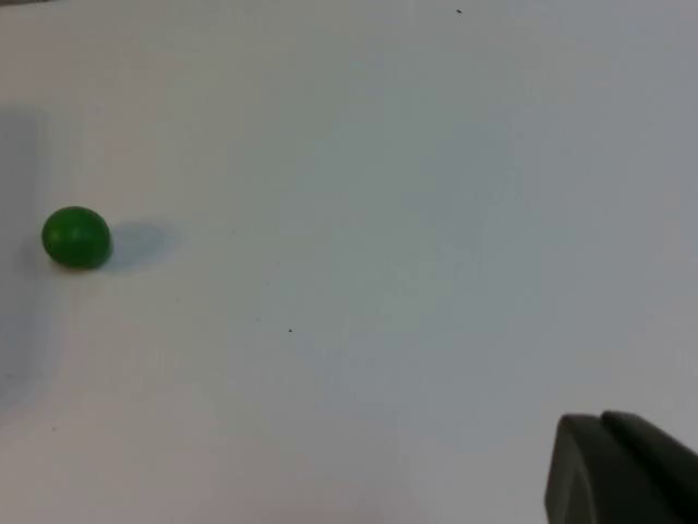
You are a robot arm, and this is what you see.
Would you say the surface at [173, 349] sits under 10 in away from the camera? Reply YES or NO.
NO

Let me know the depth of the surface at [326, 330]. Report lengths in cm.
about 44.0 cm

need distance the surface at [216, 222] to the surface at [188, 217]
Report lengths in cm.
about 2.3 cm

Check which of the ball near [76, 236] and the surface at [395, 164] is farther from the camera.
the surface at [395, 164]

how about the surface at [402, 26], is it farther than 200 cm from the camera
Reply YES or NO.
NO

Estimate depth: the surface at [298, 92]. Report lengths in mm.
about 580 mm

